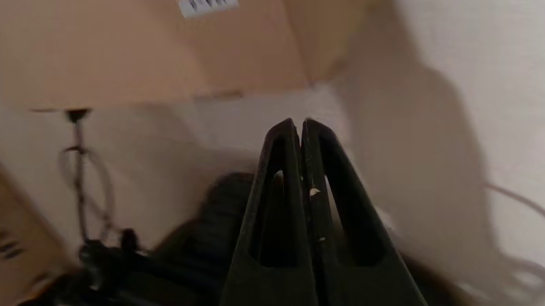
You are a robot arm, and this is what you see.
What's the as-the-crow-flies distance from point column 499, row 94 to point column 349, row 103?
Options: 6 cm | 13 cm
13 cm
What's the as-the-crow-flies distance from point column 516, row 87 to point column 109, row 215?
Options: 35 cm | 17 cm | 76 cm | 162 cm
76 cm
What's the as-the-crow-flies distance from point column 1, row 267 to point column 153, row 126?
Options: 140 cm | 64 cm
64 cm
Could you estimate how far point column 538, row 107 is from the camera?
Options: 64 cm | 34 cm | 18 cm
34 cm
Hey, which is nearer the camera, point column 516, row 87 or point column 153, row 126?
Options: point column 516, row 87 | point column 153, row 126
point column 516, row 87
